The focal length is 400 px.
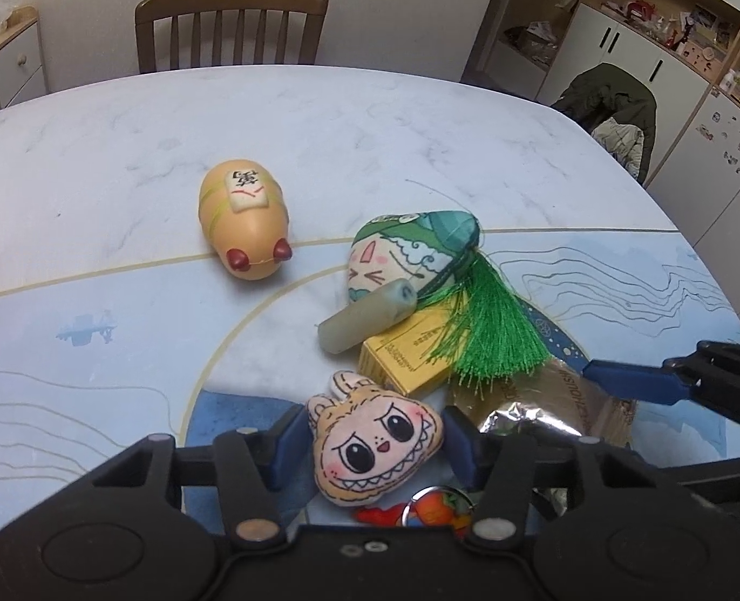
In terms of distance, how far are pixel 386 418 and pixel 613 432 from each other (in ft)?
0.36

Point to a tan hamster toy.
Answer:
(243, 225)

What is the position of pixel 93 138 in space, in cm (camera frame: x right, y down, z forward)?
(-23.9, -14.3, 26.8)

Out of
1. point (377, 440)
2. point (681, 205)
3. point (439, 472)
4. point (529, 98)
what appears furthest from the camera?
point (529, 98)

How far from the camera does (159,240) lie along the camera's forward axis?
21.7cm

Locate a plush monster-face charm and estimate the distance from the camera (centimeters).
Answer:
[378,441], 13.0 centimeters

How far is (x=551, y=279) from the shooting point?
0.27 m

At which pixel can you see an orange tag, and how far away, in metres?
[435,506], 0.137 metres

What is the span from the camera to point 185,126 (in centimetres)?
29.5

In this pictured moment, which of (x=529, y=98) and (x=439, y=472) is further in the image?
(x=529, y=98)

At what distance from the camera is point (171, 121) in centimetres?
29.7

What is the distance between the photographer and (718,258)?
132.9 cm

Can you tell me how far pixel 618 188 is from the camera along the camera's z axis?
16.16 inches

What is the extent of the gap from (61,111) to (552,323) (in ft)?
1.60

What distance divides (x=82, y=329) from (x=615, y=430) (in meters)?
0.27

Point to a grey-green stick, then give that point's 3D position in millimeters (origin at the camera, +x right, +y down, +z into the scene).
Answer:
(367, 317), at (-1, 7, 170)

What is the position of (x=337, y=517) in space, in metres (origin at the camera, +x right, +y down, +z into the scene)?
(-0.014, 0.089, 0.148)

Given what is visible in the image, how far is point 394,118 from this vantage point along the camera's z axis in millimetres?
365

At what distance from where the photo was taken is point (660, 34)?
4.698ft

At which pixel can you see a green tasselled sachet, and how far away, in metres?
[419, 252], 0.181 metres

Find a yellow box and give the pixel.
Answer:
[405,363]

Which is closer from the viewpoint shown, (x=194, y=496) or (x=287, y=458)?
(x=287, y=458)

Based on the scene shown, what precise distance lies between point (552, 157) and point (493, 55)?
2.73 metres
